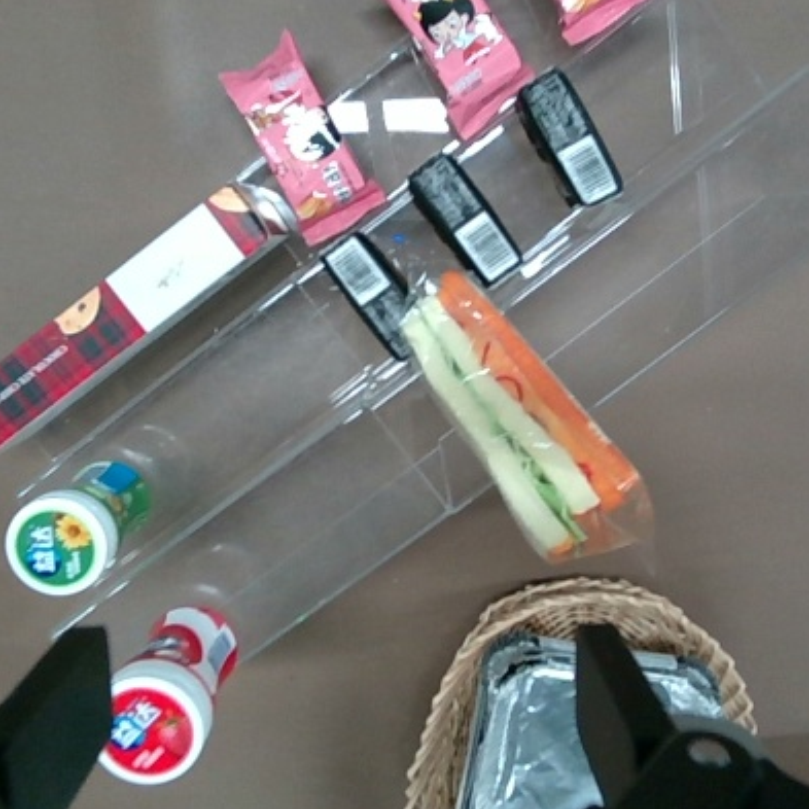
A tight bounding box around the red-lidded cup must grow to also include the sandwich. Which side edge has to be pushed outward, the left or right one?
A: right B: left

A

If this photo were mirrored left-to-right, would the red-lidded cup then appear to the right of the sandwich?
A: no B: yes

B

